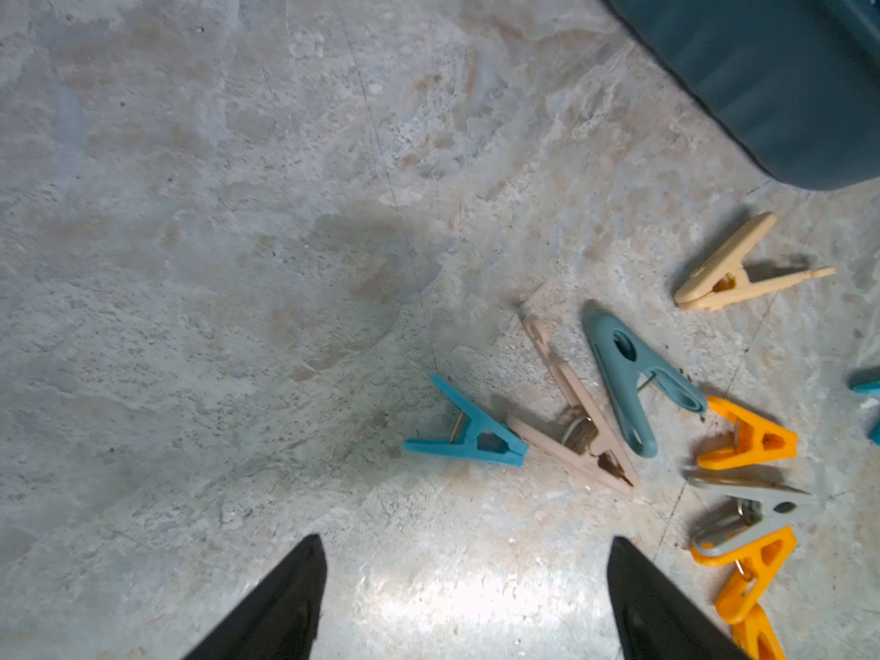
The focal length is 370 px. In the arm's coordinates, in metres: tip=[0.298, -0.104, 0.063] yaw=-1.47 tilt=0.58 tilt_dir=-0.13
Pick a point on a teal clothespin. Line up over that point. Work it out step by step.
Teal clothespin: pixel (628, 361)
Spot straight below the gripper: (446, 482)
Error right in the picture ≈ 0.072 m
Error up in the picture ≈ 0.045 m
Picture right, in the arm's axes = (cos(yaw), sin(yaw)) = (cos(-1.47), sin(-1.47)) = (0.101, -0.995)
Picture up, in the arm's axes = (-sin(yaw), cos(yaw)) = (0.995, 0.101)
Move = error right × picture right + error up × picture up = 0.072 × (0.101, -0.995) + 0.045 × (0.995, 0.101) = (0.052, -0.067) m
Target = tip + move = (0.298, -0.104) + (0.052, -0.067) = (0.350, -0.171) m
Length of the move = √(0.052² + (-0.067)²) = 0.085 m
Already lined up (within 0.02 m)? 0.085 ≥ 0.02, so no
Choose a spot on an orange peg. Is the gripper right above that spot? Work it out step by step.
Orange peg: pixel (764, 441)
Spot straight below the gripper: (446, 482)
Error right in the picture ≈ 0.149 m
Error up in the picture ≈ 0.011 m
Picture right, in the arm's axes = (cos(yaw), sin(yaw)) = (cos(-1.47), sin(-1.47)) = (0.101, -0.995)
Picture up, in the arm's axes = (-sin(yaw), cos(yaw)) = (0.995, 0.101)
Move = error right × picture right + error up × picture up = 0.149 × (0.101, -0.995) + 0.011 × (0.995, 0.101) = (0.026, -0.147) m
Target = tip + move = (0.298, -0.104) + (0.026, -0.147) = (0.324, -0.251) m
Length of the move = √(0.026² + (-0.147)²) = 0.149 m
Lined up (within 0.02 m)? 0.149 ≥ 0.02, so no
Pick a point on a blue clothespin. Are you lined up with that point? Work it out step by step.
Blue clothespin: pixel (482, 441)
Spot straight below the gripper: (446, 482)
Error right in the picture ≈ 0.015 m
Error up in the picture ≈ 0.015 m
Picture right, in the arm's axes = (cos(yaw), sin(yaw)) = (cos(-1.47), sin(-1.47)) = (0.101, -0.995)
Picture up, in the arm's axes = (-sin(yaw), cos(yaw)) = (0.995, 0.101)
Move = error right × picture right + error up × picture up = 0.015 × (0.101, -0.995) + 0.015 × (0.995, 0.101) = (0.016, -0.013) m
Target = tip + move = (0.298, -0.104) + (0.016, -0.013) = (0.314, -0.117) m
Length of the move = √(0.016² + (-0.013)²) = 0.021 m
Lined up (within 0.02 m)? 0.021 ≥ 0.02, so no
